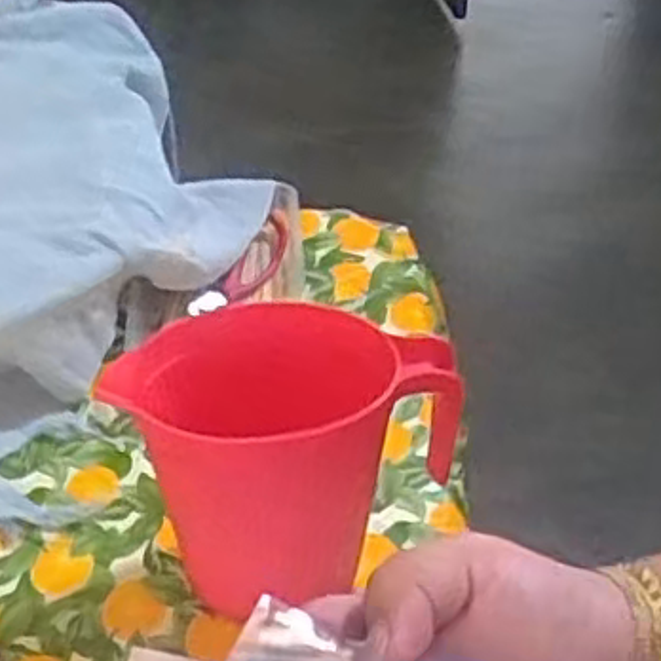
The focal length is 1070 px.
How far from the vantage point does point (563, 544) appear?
1.77m

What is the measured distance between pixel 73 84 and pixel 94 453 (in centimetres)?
34.1

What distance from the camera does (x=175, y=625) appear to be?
755mm

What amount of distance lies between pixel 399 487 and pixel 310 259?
0.25 meters

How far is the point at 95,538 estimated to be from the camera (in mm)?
806

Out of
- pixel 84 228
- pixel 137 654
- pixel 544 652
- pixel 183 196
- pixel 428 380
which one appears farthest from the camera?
pixel 183 196

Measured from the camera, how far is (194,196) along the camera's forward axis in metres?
0.95

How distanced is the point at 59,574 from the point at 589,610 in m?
0.52

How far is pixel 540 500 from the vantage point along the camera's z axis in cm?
173.2

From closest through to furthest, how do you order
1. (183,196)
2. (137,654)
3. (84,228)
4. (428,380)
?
(428,380)
(137,654)
(84,228)
(183,196)

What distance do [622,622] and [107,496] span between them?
1.759ft

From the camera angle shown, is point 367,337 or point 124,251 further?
point 124,251

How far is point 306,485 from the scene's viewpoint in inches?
25.14

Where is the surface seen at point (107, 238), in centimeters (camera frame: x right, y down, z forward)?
(-17.8, -7.3, 84.2)

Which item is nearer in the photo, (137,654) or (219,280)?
(137,654)

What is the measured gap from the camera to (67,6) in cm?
106.5

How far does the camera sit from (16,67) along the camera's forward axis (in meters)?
0.97

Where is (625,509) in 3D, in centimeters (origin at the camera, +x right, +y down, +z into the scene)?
(46.6, 28.5, 176.3)

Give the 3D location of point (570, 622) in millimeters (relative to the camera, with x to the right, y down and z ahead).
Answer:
(78, 96, 363)

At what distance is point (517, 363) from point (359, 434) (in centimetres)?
114.6

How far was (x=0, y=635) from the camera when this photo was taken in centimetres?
74.7

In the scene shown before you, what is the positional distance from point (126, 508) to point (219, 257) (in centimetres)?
23.4

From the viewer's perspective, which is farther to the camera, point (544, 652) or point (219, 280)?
point (219, 280)
